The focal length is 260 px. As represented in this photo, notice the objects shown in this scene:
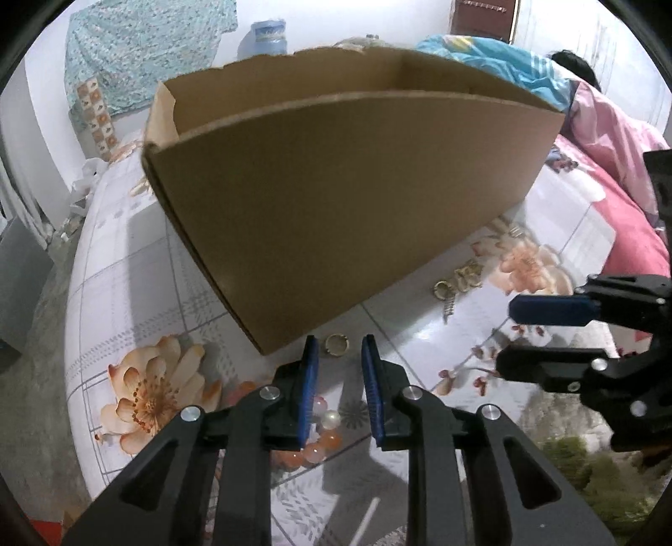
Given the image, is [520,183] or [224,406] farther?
[520,183]

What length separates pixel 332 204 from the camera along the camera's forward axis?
7.3 centimetres

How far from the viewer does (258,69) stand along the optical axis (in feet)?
0.59

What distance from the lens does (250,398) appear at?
0.07m

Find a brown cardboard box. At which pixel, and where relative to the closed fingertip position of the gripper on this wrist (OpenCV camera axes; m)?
(345,201), offset (0.003, -0.060, -0.055)

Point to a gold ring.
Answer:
(337,345)

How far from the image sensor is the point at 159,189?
1.67 inches

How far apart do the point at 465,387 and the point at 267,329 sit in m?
0.11

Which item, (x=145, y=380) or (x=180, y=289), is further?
(x=180, y=289)

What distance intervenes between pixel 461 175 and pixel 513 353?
8.3 cm

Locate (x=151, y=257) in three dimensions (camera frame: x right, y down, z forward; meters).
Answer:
(-0.149, -0.021, 0.169)

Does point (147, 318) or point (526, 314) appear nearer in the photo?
point (526, 314)

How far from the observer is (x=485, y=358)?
5.10 inches

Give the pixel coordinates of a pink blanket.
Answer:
[609, 138]

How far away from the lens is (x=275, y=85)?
0.661 feet

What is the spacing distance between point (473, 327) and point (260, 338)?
12.3cm

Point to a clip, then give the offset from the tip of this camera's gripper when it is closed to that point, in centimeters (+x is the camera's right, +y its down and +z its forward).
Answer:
(458, 281), offset (8.2, -3.6, 3.0)

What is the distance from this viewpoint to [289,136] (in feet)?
0.16

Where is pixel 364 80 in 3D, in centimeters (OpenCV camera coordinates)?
(3.4, -24.9, 24.4)

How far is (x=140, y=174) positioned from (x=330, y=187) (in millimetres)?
341

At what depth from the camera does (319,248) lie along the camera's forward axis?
3.43 inches
